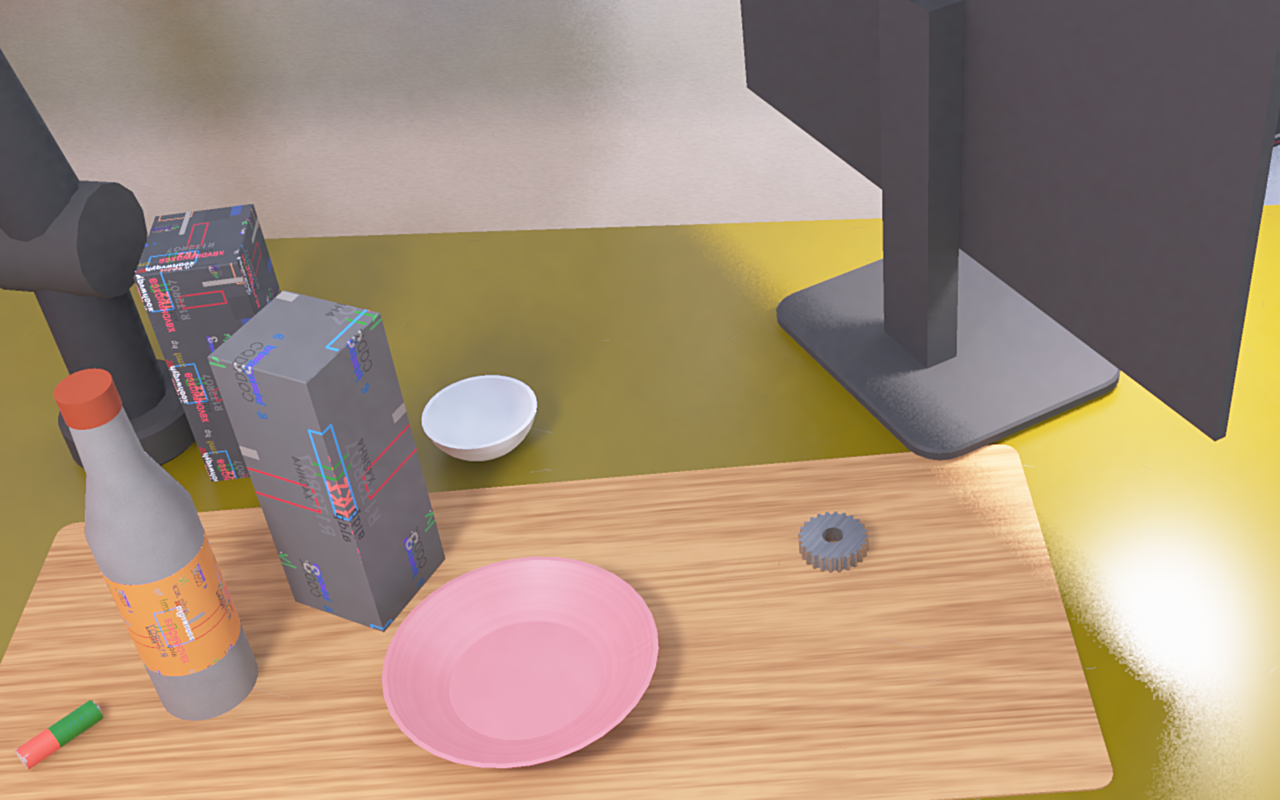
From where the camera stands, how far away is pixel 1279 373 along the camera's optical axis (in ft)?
3.460

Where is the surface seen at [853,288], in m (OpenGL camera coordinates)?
(0.163, 0.085, -1.170)

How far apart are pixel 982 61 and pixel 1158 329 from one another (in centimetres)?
19.7

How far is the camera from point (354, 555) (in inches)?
36.04

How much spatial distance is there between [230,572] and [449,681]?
0.640 ft

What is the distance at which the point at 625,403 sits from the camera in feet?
3.641

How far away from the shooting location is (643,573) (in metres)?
0.970

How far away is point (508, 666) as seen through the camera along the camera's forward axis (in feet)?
3.005

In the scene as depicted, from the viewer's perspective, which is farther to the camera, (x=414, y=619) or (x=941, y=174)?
(x=941, y=174)

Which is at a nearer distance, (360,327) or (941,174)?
(360,327)

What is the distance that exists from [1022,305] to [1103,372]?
95mm

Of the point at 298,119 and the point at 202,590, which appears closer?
the point at 202,590

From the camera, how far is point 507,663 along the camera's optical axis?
91.8 centimetres

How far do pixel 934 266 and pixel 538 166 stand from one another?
1.663ft

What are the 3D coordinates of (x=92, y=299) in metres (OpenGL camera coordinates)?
(-0.372, 0.068, -1.041)

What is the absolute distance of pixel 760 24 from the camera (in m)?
1.188

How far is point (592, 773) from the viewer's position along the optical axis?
85.2 cm
